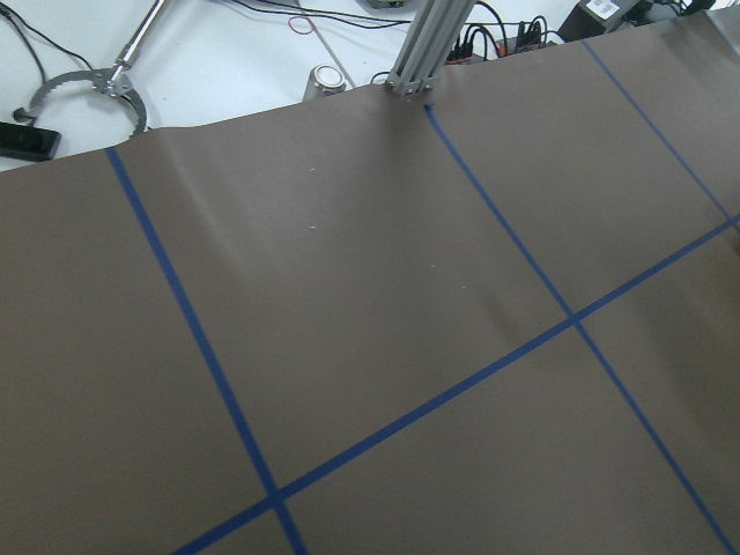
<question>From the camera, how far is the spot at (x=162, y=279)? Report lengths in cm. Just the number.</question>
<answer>52.2</answer>
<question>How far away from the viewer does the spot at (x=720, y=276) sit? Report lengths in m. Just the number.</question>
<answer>0.763</answer>
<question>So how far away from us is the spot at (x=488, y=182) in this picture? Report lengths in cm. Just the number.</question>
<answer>71.2</answer>
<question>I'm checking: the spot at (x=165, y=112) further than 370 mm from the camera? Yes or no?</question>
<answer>Yes.</answer>
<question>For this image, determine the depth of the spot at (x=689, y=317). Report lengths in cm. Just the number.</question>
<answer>70.7</answer>
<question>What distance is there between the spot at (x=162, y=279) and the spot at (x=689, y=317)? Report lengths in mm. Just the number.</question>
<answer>652</answer>
